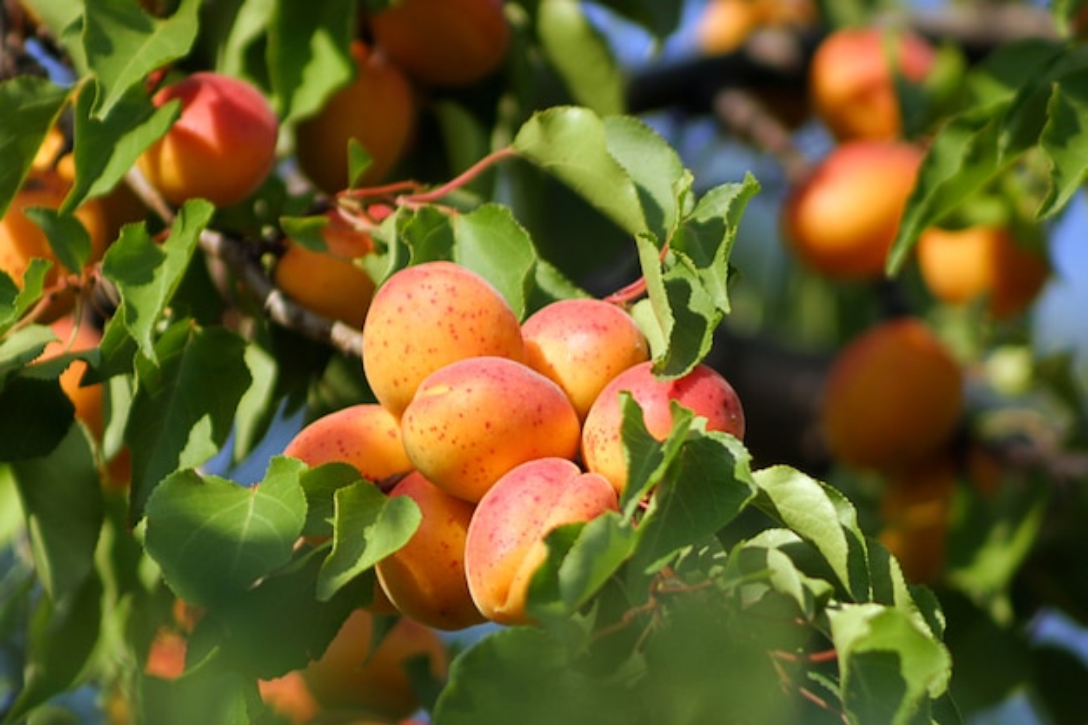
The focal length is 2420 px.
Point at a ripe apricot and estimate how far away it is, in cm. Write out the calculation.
Pixel: (485, 423)
Edges: (404, 440), (572, 405)
Size in the image = sqrt((572 - 404)**2 + (440 - 405)**2) = 172 px
Physical size ~ 4.4 cm
Distance = focal length * physical size / size in the image = 2420 * 4.4 / 172 = 61.9 cm
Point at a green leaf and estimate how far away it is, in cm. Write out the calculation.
Pixel: (183, 404)
Edges: (132, 513), (221, 327)
Size in the image = sqrt((221 - 132)**2 + (513 - 327)**2) = 206 px
Physical size ~ 5.8 cm
Distance = focal length * physical size / size in the image = 2420 * 5.8 / 206 = 68.1 cm
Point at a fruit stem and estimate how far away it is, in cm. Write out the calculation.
Pixel: (459, 178)
Edges: (398, 202), (513, 150)
Size in the image = sqrt((513 - 398)**2 + (202 - 150)**2) = 126 px
Physical size ~ 3.7 cm
Distance = focal length * physical size / size in the image = 2420 * 3.7 / 126 = 71.1 cm
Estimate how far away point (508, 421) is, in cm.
61.2
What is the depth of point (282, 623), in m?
0.631
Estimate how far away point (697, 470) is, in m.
0.579
